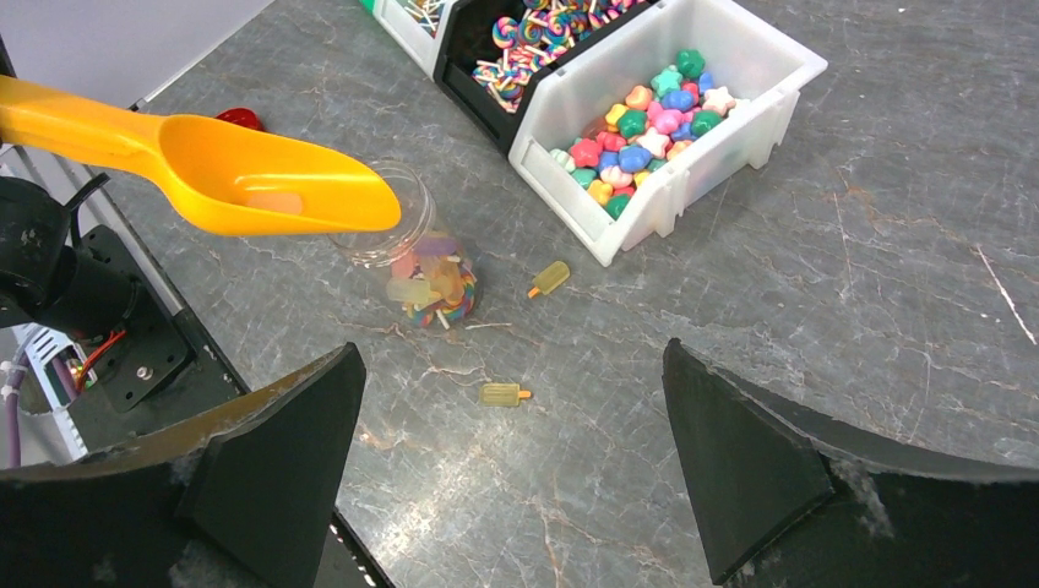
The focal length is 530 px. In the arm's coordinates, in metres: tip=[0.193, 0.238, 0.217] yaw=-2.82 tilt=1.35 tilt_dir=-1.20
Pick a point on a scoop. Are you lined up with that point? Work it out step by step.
Scoop: at (250, 183)
Going straight down, the gripper lands at: (580, 465)
Gap right in the picture ≈ -0.154 m
Gap up in the picture ≈ 0.126 m
Picture right, in the arm's axes = (cos(yaw), sin(yaw)) = (cos(-2.82), sin(-2.82)) = (-0.949, -0.316)
Picture up, in the arm's axes = (-sin(yaw), cos(yaw)) = (0.316, -0.949)
Move = gap right · picture right + gap up · picture up = -0.154 · (-0.949, -0.316) + 0.126 · (0.316, -0.949) = (0.186, -0.071) m
Target = tip + move = (0.193, 0.238) + (0.186, -0.071) = (0.379, 0.167) m
Length of the move = √(0.186² + (-0.071)²) = 0.199 m
Lined up (within 0.02 m)? 0.199 ≥ 0.02, so no
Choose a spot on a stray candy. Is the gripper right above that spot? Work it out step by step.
Stray candy: at (553, 276)
Going straight down, the gripper lands at: (580, 465)
Gap right in the picture ≈ -0.013 m
Gap up in the picture ≈ 0.134 m
Picture right, in the arm's axes = (cos(yaw), sin(yaw)) = (cos(-2.82), sin(-2.82)) = (-0.949, -0.316)
Picture up, in the arm's axes = (-sin(yaw), cos(yaw)) = (0.316, -0.949)
Move = gap right · picture right + gap up · picture up = -0.013 · (-0.949, -0.316) + 0.134 · (0.316, -0.949) = (0.055, -0.123) m
Target = tip + move = (0.193, 0.238) + (0.055, -0.123) = (0.248, 0.115) m
Length of the move = √(0.055² + (-0.123)²) = 0.135 m
Lined up (within 0.02 m)? 0.135 ≥ 0.02, so no
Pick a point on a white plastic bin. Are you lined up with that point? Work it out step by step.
White plastic bin: at (762, 64)
Going straight down, the gripper lands at: (580, 465)
Gap right in the picture ≈ 0.144 m
Gap up in the picture ≈ 0.251 m
Picture right, in the arm's axes = (cos(yaw), sin(yaw)) = (cos(-2.82), sin(-2.82)) = (-0.949, -0.316)
Picture up, in the arm's axes = (-sin(yaw), cos(yaw)) = (0.316, -0.949)
Move = gap right · picture right + gap up · picture up = 0.144 · (-0.949, -0.316) + 0.251 · (0.316, -0.949) = (-0.057, -0.284) m
Target = tip + move = (0.193, 0.238) + (-0.057, -0.284) = (0.136, -0.046) m
Length of the move = √((-0.057)² + (-0.284)²) = 0.290 m
Lined up (within 0.02 m)? 0.290 ≥ 0.02, so no
